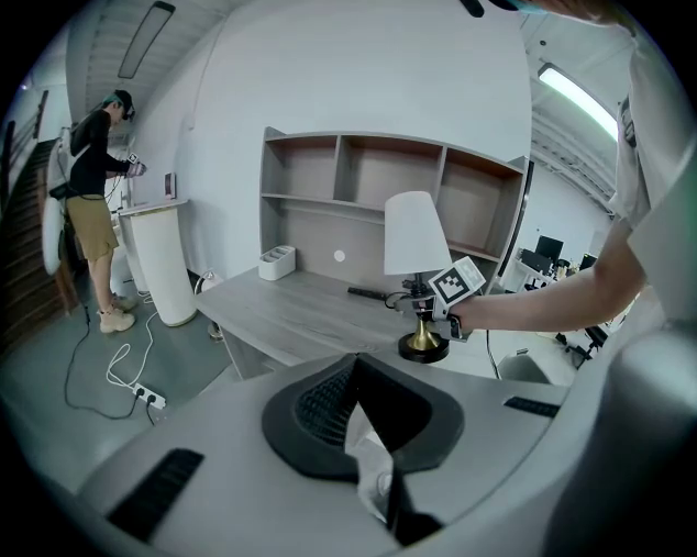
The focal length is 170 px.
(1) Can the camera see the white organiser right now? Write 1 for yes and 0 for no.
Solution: 1
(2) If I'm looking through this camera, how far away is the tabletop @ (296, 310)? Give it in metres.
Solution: 0.525 metres
